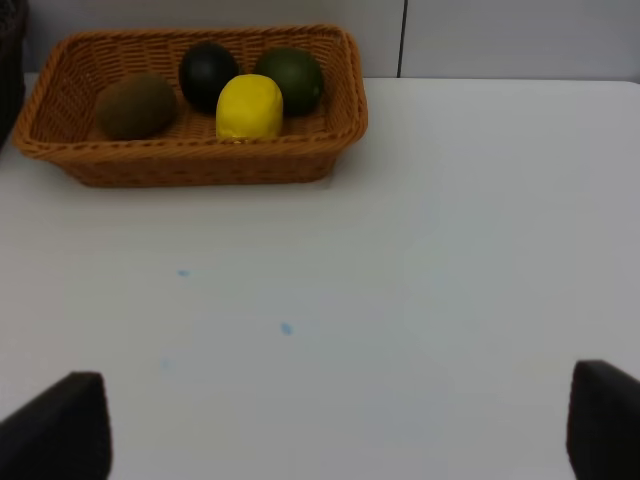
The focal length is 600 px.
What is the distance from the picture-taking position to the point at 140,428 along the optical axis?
1.271 ft

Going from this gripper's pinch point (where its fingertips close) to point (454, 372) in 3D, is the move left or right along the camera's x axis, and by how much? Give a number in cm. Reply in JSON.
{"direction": "right", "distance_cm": 8.7}

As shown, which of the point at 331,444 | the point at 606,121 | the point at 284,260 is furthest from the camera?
the point at 606,121

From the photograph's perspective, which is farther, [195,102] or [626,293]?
[195,102]

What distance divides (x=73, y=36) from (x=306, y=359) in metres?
0.410

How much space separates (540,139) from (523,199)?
9.2 centimetres

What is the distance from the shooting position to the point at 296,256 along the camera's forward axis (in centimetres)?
48.7

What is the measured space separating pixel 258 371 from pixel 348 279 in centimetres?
10.4

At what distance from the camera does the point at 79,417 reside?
10.6 cm

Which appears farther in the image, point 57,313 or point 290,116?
point 290,116

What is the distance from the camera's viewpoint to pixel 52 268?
1.576 ft

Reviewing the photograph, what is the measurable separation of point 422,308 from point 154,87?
1.061 feet

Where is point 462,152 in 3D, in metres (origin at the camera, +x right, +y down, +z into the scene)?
(0.136, -0.088, 0.577)

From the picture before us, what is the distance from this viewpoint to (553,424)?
386 mm

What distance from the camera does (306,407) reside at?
1.296ft

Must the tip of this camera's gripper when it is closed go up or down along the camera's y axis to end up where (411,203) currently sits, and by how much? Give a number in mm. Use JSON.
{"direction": "up", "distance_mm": 66}

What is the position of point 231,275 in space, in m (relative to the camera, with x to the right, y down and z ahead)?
(-0.070, 0.025, 0.474)

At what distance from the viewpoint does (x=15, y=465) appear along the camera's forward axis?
0.286ft

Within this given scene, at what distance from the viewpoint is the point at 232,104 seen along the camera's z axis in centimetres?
51.9

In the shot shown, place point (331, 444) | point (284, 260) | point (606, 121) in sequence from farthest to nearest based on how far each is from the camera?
point (606, 121) > point (284, 260) > point (331, 444)

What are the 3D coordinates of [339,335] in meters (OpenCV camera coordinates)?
(0.014, 0.066, 0.434)

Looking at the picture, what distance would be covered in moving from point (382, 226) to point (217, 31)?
271mm

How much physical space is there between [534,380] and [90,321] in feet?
1.038

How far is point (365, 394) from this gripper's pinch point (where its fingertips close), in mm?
291

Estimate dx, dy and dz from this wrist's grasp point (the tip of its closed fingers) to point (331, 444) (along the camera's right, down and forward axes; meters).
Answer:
(0.002, 0.094, 0.258)

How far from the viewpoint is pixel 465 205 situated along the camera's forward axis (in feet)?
1.730

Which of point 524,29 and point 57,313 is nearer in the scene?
point 57,313
